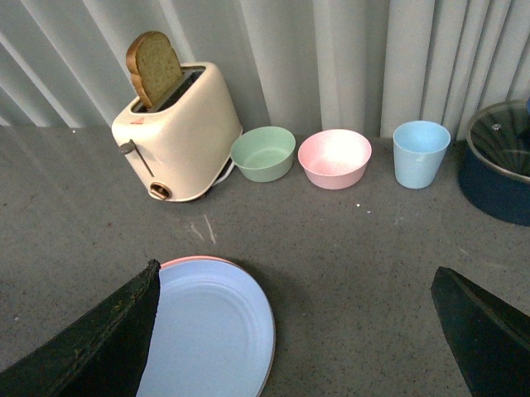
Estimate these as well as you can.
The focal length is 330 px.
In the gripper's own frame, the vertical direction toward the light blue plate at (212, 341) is down.
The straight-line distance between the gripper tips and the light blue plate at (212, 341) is 333mm.
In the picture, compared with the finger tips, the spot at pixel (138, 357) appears lower.
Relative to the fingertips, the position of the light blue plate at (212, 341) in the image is lower.
